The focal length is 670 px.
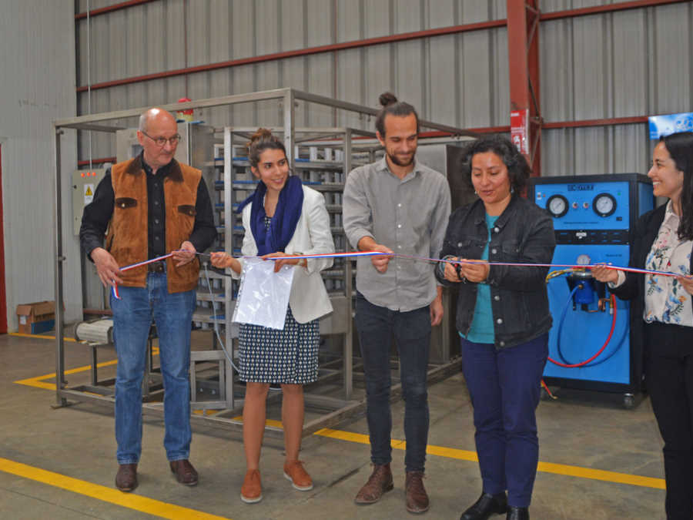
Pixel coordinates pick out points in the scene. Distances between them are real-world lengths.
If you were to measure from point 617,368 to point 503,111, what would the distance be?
3.64m

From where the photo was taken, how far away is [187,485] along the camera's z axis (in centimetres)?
347

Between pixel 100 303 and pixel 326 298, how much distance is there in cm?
779

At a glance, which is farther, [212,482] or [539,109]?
[539,109]

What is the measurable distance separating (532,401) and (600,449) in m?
1.70

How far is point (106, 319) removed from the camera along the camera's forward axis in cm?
522

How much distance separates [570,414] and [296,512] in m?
2.44

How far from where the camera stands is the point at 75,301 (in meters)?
10.1

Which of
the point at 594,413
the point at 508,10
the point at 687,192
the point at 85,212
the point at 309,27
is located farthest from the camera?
the point at 309,27

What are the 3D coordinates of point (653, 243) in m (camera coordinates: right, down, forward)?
(1.12, -0.06, 2.40)

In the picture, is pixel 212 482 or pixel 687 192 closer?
pixel 687 192

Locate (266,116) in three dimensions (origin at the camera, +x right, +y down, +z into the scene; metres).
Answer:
(-1.13, -2.01, 9.39)

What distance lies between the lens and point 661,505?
3055 mm

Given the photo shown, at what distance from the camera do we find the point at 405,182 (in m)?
3.01

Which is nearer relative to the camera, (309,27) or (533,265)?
(533,265)

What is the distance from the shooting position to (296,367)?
123 inches

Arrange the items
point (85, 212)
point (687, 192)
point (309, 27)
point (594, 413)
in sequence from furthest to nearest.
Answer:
point (309, 27) → point (594, 413) → point (85, 212) → point (687, 192)

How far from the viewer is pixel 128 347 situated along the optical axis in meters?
3.33

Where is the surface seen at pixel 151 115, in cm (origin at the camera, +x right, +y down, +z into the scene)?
(-95, -71, 328)

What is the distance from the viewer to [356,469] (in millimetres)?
3644

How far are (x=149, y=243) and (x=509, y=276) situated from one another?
1.85 metres

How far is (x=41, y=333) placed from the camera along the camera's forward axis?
9014mm

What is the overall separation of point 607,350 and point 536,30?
12.9 ft
